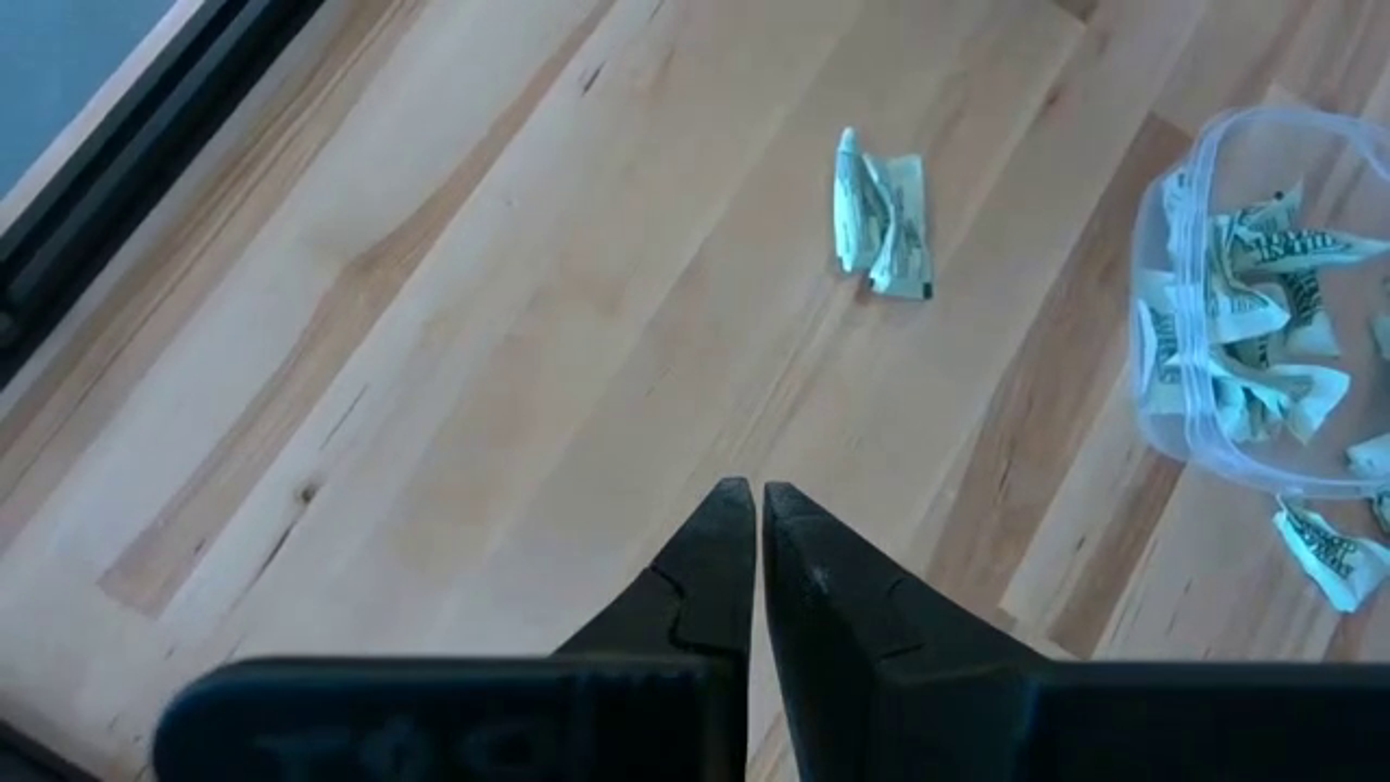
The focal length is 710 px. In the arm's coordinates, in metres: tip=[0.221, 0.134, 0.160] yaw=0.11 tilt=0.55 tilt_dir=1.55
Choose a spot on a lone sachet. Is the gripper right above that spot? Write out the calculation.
Lone sachet: at (882, 211)
Going straight down, the gripper lands at: (695, 533)
Gap right in the image ≈ 0.078 m
Gap up in the image ≈ 0.130 m
Image right, in the arm's axes = (cos(yaw), sin(yaw)) = (cos(0.11), sin(0.11)) = (0.994, 0.110)
Image up, in the arm's axes = (-sin(yaw), cos(yaw)) = (-0.110, 0.994)
Move = gap right × image right + gap up × image up = 0.078 × (0.994, 0.110) + 0.130 × (-0.110, 0.994) = (0.063, 0.138) m
Target = tip + move = (0.221, 0.134) + (0.063, 0.138) = (0.284, 0.272) m
Distance to move = √(0.063² + 0.138²) = 0.152 m
Lined up (within 0.02 m)? 0.152 ≥ 0.02, so no
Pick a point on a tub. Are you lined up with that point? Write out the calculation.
Tub: at (1176, 326)
Going straight down, the gripper lands at: (695, 533)
Gap right in the image ≈ 0.184 m
Gap up in the image ≈ 0.076 m
Image right, in the arm's axes = (cos(yaw), sin(yaw)) = (cos(0.11), sin(0.11)) = (0.994, 0.110)
Image up, in the arm's axes = (-sin(yaw), cos(yaw)) = (-0.110, 0.994)
Move = gap right × image right + gap up × image up = 0.184 × (0.994, 0.110) + 0.076 × (-0.110, 0.994) = (0.175, 0.096) m
Target = tip + move = (0.221, 0.134) + (0.175, 0.096) = (0.396, 0.230) m
Distance to move = √(0.175² + 0.096²) = 0.200 m
Lined up (within 0.02 m)? 0.200 ≥ 0.02, so no
